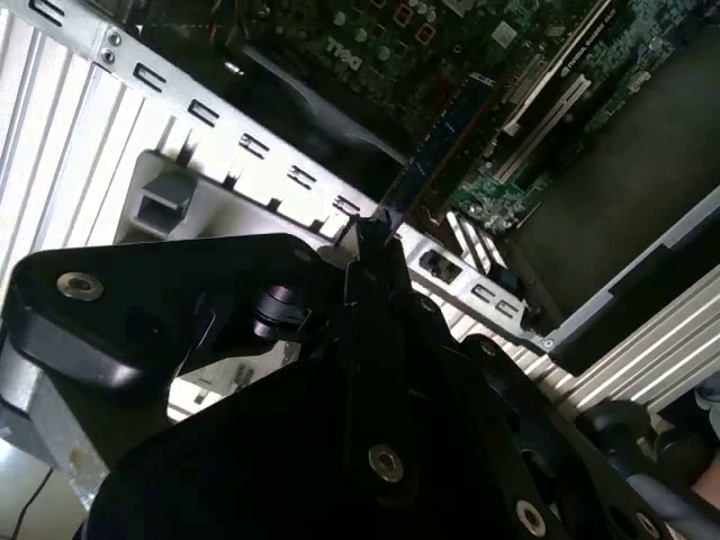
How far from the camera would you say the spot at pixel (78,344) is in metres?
0.064 meters
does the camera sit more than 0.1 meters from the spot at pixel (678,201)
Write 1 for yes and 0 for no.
1
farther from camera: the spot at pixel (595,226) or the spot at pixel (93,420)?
the spot at pixel (595,226)
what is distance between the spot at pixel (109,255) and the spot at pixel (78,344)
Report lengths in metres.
0.021 meters
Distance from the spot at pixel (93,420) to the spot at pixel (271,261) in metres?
0.048 meters
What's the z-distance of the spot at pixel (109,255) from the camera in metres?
0.079 meters
